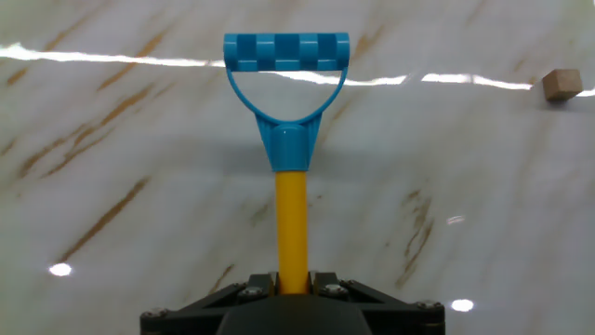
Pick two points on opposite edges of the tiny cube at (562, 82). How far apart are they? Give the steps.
Real size: about 2.7 cm
Endpoints: (560, 69), (565, 100)
Size in pixels = sqrt((565 - 560)^2 + (100 - 69)^2) = 31 px
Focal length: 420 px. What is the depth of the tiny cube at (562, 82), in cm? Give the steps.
Depth = focal length * real size / size in pixels = 420 * 2.7 / 31 = 36.6 cm
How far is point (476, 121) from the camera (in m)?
0.341
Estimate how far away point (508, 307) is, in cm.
30.5
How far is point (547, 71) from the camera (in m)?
0.356
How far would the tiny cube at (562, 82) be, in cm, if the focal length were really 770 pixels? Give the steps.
Depth = focal length * real size / size in pixels = 770 * 2.7 / 31 = 67.1 cm
